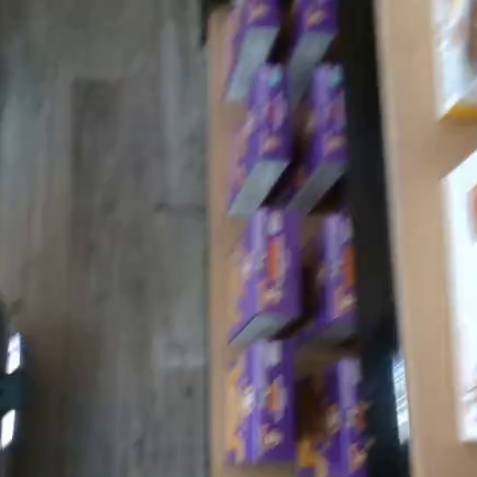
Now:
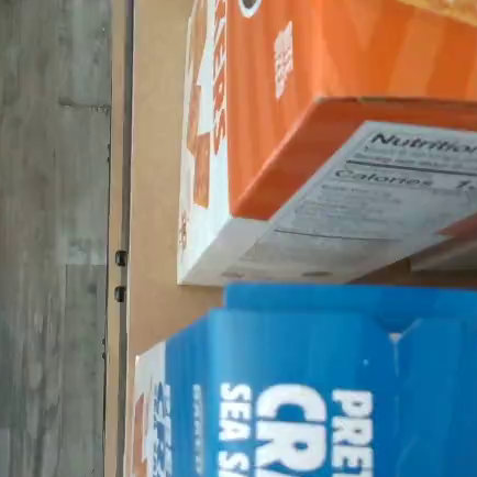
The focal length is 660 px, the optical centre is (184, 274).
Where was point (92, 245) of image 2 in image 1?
[189, 347]
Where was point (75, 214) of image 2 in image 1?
[171, 318]
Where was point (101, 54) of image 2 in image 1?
[194, 163]
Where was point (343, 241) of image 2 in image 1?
out of view
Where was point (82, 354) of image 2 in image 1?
[182, 461]
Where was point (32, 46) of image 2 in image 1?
[129, 156]
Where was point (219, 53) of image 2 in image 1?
out of view
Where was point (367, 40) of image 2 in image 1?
out of view
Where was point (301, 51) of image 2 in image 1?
out of view
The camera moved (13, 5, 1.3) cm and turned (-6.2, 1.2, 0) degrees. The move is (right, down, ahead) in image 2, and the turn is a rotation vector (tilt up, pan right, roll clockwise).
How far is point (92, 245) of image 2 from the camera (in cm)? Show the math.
Same point in image 1: (189, 347)
Lens distortion: small
Corrected for the turn = (189, 347) rotated by (6.2, -1.2, 0) degrees = (175, 275)
Parallax in x = 175 - 92 = 83 px
Pixels from centre = 175 - 184 = -9 px
Depth = (focal length * move right - pixels from centre * move ahead) / parallax = (660 * 13 - (-9) * 1.3) / 83 = (8580 - (-11.7)) / 83 = 8591.7 / 83 = 103.5 cm
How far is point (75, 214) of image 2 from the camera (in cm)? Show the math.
Same point in image 1: (171, 318)
Lens distortion: small
Corrected for the turn = (171, 318) rotated by (6.2, -1.2, 0) degrees = (157, 247)
Parallax in x = 157 - 75 = 82 px
Pixels from centre = 157 - 184 = -27 px
Depth = (focal length * move right - pixels from centre * move ahead) / parallax = (660 * 13 - (-27) * 1.3) / 82 = (8580 - (-35.1)) / 82 = 8615.1 / 82 = 105.1 cm
